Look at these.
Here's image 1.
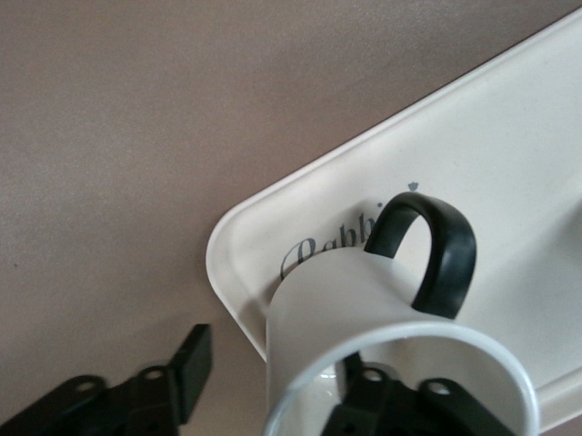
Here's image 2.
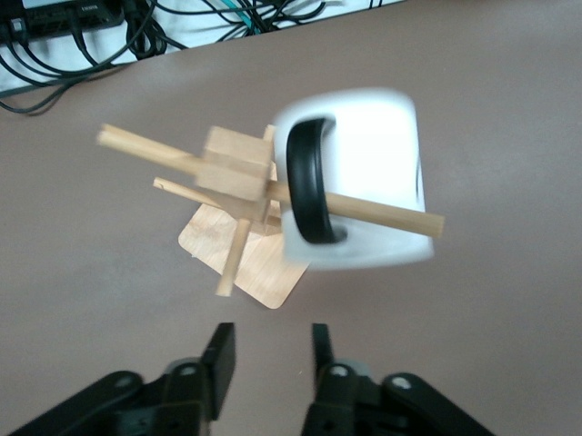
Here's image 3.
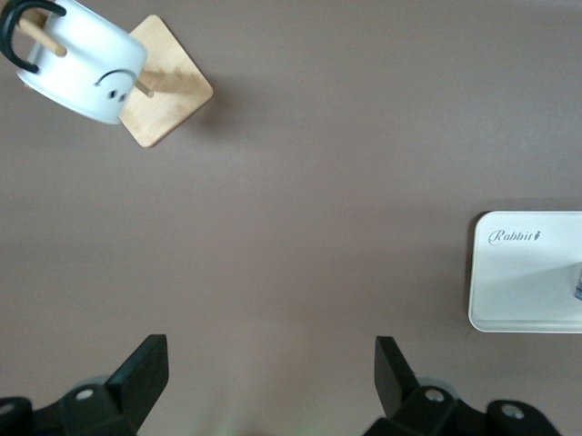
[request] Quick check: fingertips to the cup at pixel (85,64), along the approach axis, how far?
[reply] 16.0 centimeters
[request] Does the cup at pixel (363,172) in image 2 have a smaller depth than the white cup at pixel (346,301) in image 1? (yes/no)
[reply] no
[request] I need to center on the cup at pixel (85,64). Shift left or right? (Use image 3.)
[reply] left
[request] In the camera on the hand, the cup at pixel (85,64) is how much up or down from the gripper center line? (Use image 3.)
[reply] up by 18.7 centimeters
